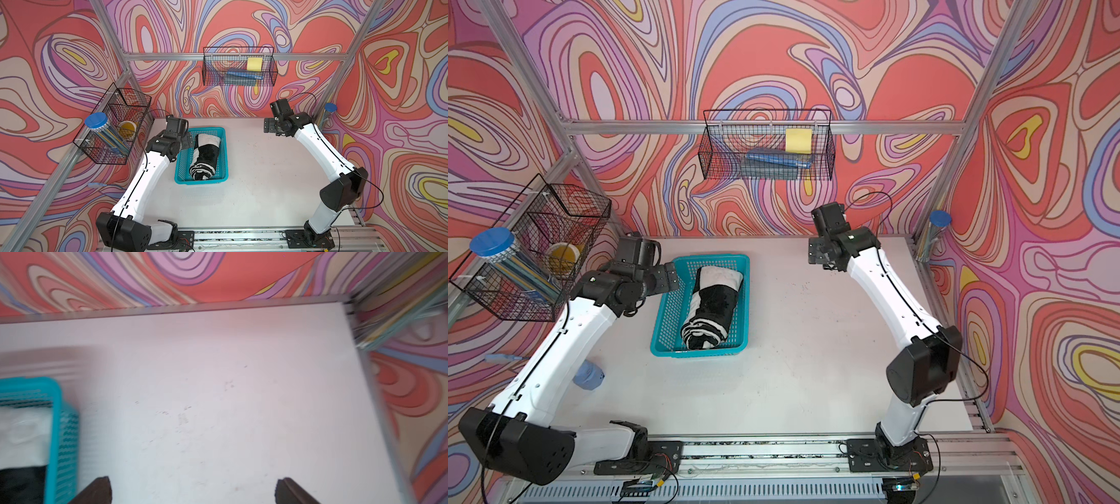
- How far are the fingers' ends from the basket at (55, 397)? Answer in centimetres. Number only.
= 30.0
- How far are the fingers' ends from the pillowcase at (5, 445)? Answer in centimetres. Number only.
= 35.1
